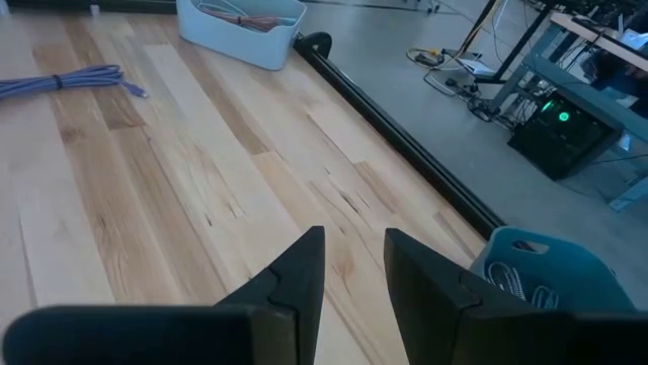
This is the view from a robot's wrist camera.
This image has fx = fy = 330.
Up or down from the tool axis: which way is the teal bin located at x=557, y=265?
down
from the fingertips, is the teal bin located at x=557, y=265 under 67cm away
yes
